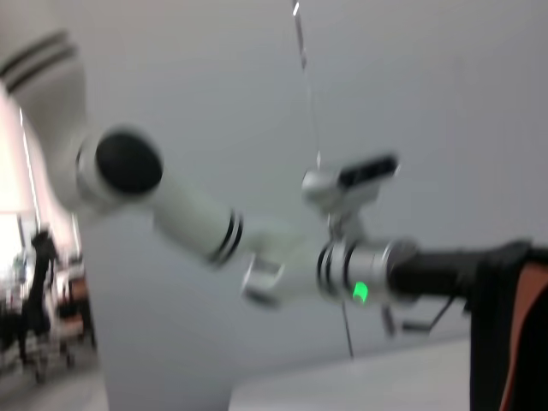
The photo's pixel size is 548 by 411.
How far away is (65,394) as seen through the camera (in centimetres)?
287.0

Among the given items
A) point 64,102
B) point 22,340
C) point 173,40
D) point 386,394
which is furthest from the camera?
point 22,340

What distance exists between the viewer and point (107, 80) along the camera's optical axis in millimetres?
806

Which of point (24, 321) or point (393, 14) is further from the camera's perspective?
point (24, 321)

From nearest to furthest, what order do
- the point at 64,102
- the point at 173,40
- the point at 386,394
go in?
the point at 64,102, the point at 386,394, the point at 173,40

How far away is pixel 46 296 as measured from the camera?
12.291 feet

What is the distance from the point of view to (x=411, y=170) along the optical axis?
0.822 meters

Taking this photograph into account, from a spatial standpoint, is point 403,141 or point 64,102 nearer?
point 64,102

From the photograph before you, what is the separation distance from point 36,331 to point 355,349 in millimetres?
3338

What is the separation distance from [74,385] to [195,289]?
2583mm

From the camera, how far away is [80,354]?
3.699 metres

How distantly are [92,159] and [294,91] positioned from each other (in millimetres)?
477

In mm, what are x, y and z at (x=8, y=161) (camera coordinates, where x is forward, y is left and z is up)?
(4438, 2301, 384)

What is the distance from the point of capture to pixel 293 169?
0.817m

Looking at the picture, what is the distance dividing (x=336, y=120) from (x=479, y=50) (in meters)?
0.247

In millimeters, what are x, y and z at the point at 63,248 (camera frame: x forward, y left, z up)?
(4678, 1933, -377)

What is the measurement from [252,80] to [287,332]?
1.314 ft

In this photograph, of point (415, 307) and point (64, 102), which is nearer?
point (64, 102)

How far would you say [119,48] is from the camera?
804mm

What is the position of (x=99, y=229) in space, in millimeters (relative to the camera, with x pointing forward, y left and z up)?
(812, 280, -36)

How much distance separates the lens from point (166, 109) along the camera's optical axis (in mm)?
809

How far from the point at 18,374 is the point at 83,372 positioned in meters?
0.527

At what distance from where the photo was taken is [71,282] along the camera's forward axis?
4.044 metres
